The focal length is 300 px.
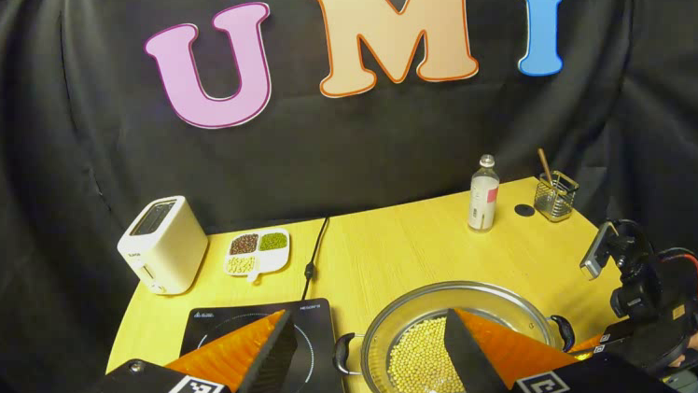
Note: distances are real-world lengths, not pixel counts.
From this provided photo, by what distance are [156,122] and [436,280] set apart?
0.677 metres

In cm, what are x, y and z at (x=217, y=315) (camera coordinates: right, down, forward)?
(-21.7, 22.1, 42.3)

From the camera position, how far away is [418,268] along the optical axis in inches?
20.71

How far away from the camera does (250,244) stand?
2.074 ft

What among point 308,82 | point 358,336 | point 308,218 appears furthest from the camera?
point 308,218

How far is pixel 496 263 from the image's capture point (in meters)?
0.499

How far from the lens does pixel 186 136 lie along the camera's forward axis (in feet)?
1.868

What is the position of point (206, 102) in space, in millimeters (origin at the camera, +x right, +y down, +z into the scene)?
(-292, -214, 531)

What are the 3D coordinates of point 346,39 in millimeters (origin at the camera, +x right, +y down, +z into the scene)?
(-8, -329, 483)

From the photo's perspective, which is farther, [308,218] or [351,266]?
[308,218]

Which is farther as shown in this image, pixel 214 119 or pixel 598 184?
pixel 598 184

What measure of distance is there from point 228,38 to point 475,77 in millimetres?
516

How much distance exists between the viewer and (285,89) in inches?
21.10

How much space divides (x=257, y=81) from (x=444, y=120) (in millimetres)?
407

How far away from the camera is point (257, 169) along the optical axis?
2.089 feet

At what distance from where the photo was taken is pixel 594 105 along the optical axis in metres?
0.610

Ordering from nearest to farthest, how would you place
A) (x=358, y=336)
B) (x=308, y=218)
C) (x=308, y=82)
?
1. (x=358, y=336)
2. (x=308, y=82)
3. (x=308, y=218)

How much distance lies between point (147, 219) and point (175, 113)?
0.264 metres

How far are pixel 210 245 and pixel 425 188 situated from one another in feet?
1.826

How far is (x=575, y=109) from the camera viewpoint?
23.87 inches

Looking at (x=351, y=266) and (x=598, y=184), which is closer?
(x=351, y=266)

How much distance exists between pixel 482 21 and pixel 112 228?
109.0 centimetres

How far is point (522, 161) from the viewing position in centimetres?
70.4
